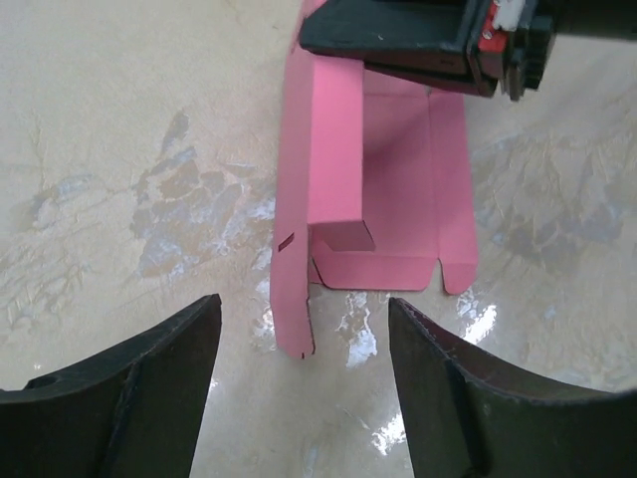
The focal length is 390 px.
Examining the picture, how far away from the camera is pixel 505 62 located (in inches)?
5.18

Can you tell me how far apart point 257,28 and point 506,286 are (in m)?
0.254

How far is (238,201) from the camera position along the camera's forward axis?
0.250 metres

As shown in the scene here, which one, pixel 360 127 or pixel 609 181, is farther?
pixel 609 181

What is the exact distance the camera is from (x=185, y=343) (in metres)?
0.111

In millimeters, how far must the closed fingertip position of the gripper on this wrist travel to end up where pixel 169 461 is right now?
66

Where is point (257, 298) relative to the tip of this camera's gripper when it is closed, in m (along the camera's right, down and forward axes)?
(-0.032, 0.009, 0.084)

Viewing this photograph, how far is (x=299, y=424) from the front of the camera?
0.214m

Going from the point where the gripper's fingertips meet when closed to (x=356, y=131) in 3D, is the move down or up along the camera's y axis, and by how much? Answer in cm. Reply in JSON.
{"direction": "up", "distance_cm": 7.0}

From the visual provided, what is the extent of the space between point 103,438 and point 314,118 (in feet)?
0.444

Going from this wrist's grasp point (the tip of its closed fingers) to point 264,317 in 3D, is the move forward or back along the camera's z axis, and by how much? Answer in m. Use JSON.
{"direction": "forward", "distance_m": 0.082}

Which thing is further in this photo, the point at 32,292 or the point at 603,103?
the point at 603,103

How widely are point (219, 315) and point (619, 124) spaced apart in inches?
11.91

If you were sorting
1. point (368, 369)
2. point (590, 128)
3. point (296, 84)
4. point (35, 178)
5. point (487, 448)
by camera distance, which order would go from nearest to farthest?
point (487, 448) → point (296, 84) → point (368, 369) → point (35, 178) → point (590, 128)

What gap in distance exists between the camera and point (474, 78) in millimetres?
152

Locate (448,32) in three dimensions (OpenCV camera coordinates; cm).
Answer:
(4.5, -7.6, 14.0)

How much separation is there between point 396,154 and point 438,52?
4.87 inches

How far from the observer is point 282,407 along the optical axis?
0.708 ft

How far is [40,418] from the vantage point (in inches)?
2.12

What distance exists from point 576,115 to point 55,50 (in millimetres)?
381

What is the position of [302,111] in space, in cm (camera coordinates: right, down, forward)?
(-1.1, -6.2, 18.3)

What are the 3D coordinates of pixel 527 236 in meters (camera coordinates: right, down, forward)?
(0.130, -0.004, 0.249)

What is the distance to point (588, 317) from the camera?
23.5 centimetres

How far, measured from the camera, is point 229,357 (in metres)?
0.223

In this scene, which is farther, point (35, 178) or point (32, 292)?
point (35, 178)

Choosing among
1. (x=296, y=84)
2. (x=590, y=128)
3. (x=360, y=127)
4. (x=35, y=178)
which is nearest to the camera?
(x=360, y=127)

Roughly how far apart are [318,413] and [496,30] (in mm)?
196
